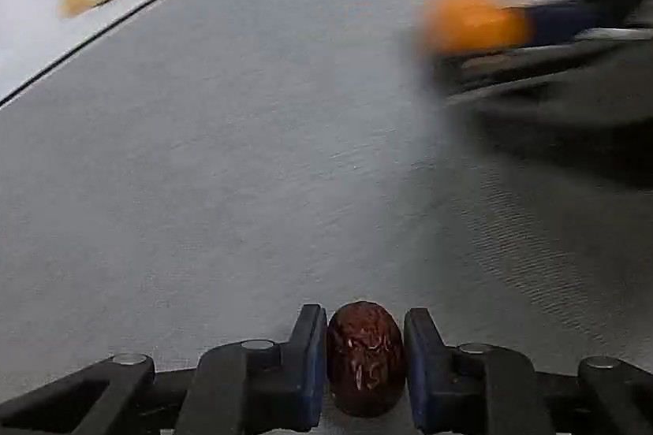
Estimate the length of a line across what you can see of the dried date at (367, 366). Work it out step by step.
Actual span ≈ 2.8 cm
Endpoints: (367, 301), (367, 418)
Apparent span = 418 - 301 = 117 px
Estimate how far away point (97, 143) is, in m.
0.23
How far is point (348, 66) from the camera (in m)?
0.25
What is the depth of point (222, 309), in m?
0.18
